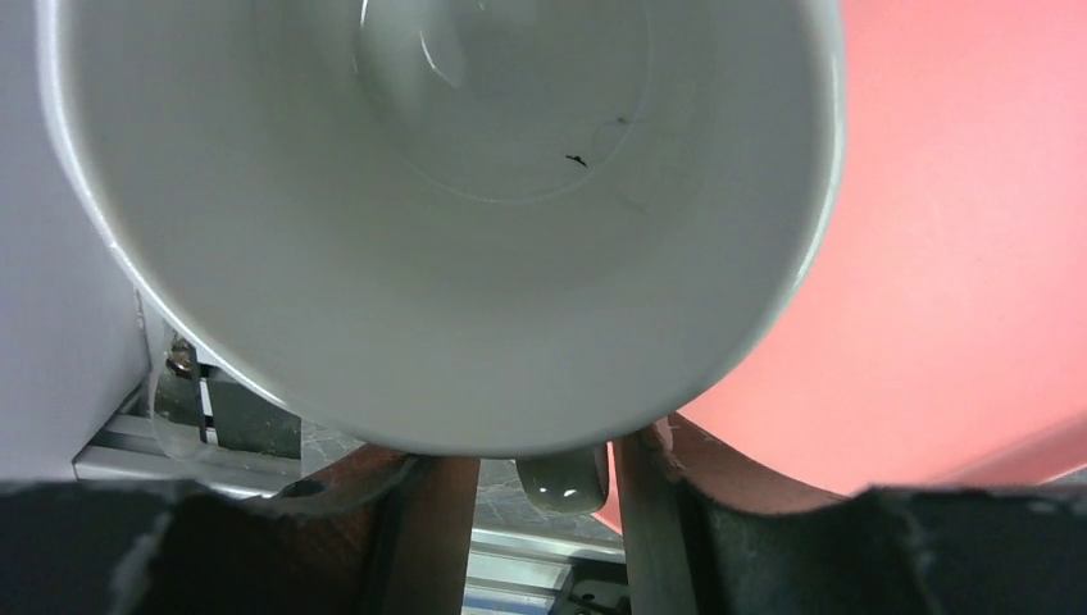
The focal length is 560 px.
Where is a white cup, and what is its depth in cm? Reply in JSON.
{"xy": [449, 258], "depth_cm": 11.1}
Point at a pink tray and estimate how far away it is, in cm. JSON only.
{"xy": [974, 258], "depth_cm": 16.9}
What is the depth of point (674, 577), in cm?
7.1
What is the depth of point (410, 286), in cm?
10.1
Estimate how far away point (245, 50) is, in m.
0.10
